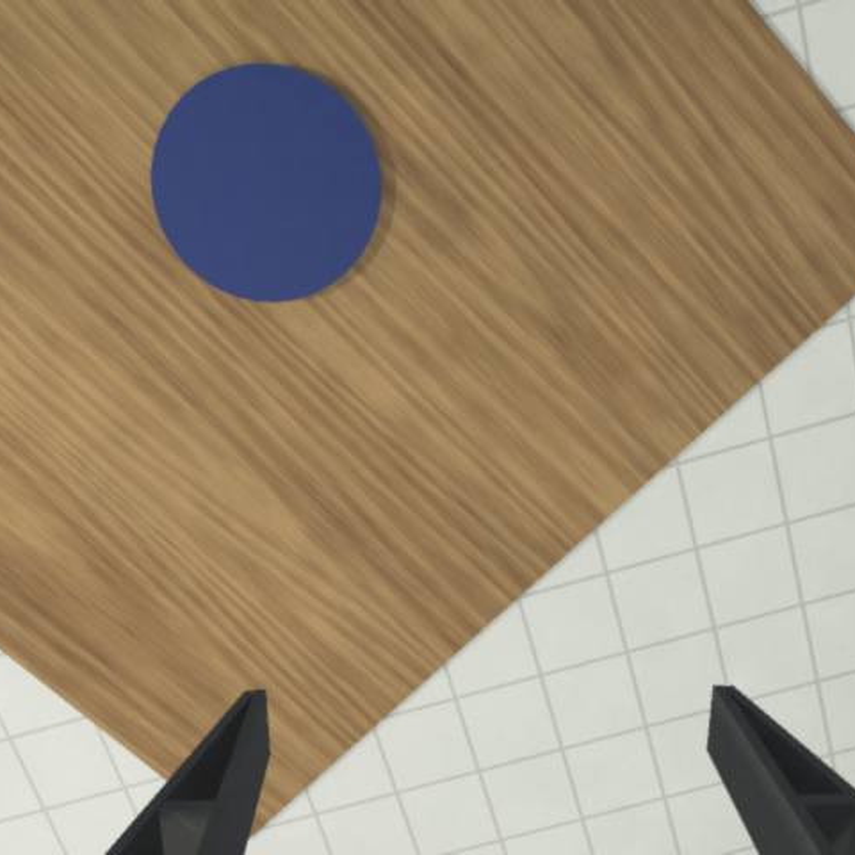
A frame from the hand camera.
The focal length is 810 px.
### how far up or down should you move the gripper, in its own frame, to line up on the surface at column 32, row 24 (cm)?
up: 14.5cm

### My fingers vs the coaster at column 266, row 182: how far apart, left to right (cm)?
left: 7.4cm

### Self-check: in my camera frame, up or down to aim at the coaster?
up

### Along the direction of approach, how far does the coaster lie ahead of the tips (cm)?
roughly 24.0cm

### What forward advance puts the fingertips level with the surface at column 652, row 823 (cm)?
roughly 24.3cm

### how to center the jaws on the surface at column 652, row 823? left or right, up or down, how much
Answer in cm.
right: 11.1cm, down: 23.5cm

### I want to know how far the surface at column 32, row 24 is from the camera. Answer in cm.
roughly 32.1cm

